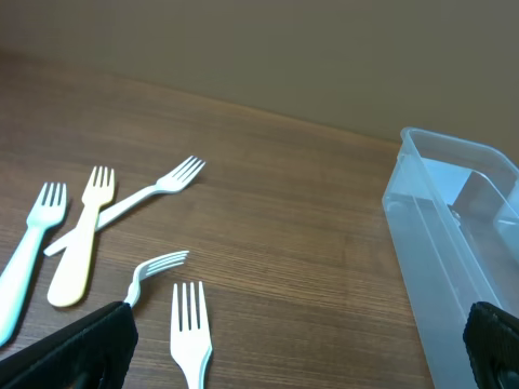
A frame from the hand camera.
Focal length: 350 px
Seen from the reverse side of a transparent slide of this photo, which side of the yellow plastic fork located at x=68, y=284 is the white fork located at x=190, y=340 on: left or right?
left

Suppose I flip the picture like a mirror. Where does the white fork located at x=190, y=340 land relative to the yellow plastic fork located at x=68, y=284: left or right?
left

